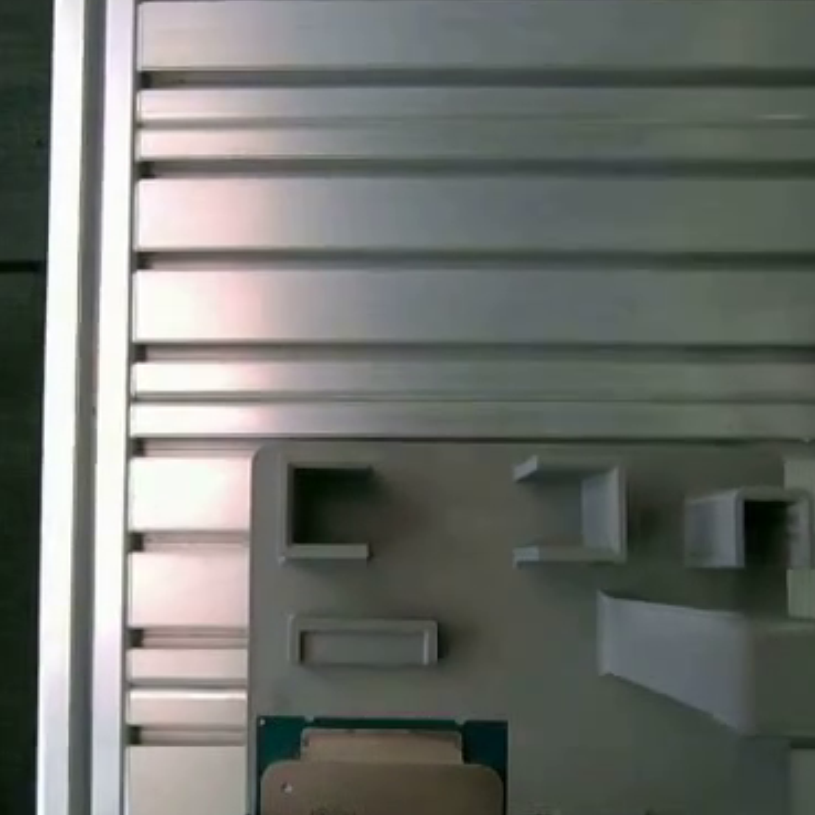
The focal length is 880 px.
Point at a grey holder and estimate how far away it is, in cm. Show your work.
Pixel: (756, 526)
Edge pixels: (685, 527), (813, 527)
Apparent span = 813 − 685 = 128 px
Physical span ≈ 4.7 cm
Depth = focal length × physical span ÷ apparent span = 880 × 4.7 ÷ 128 = 32.3 cm
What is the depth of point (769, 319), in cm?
36.5
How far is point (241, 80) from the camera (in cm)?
37.9
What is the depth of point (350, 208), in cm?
37.2
